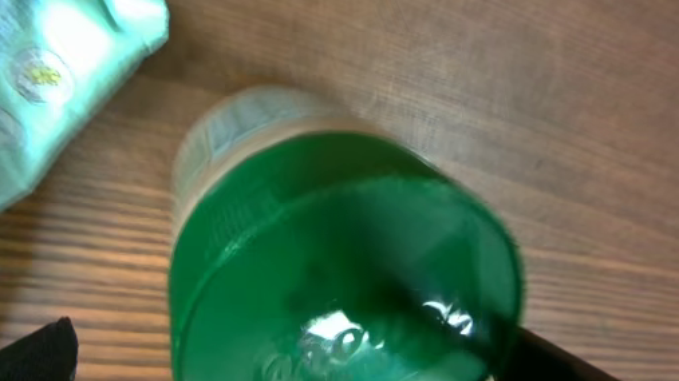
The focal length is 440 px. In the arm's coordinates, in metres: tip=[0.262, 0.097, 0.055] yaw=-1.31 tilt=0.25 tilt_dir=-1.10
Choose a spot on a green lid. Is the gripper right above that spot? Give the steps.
Green lid: at (347, 273)
Going straight down, the gripper lands at: (284, 345)
Error right in the image ≈ 0.006 m
Error up in the image ≈ 0.026 m
Image right, in the arm's axes = (cos(yaw), sin(yaw)) = (cos(-1.31), sin(-1.31)) = (0.258, -0.966)
Image up, in the arm's axes = (-sin(yaw), cos(yaw)) = (0.966, 0.258)
Move = error right × image right + error up × image up = 0.006 × (0.258, -0.966) + 0.026 × (0.966, 0.258) = (0.027, 0.001) m
Target = tip + move = (0.262, 0.097) + (0.027, 0.001) = (0.289, 0.098) m
Distance to move = √(0.027² + 0.001²) = 0.027 m
Lined up (within 0.02 m)? 0.027 ≥ 0.02, so no
